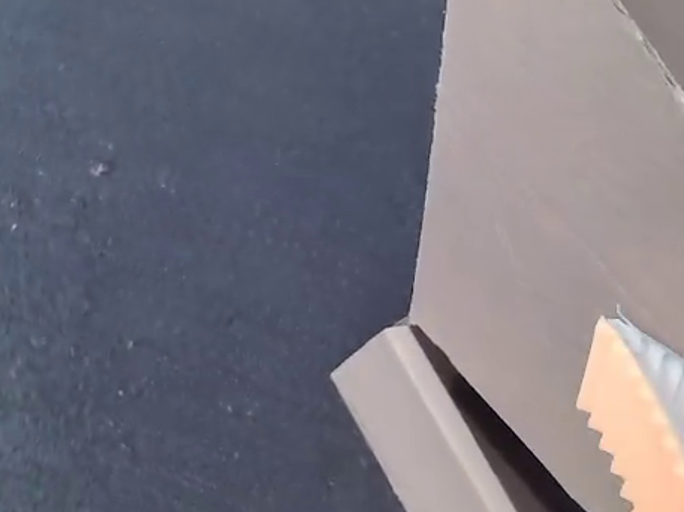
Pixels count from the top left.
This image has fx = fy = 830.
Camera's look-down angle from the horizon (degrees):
70°
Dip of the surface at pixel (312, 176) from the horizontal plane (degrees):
0°
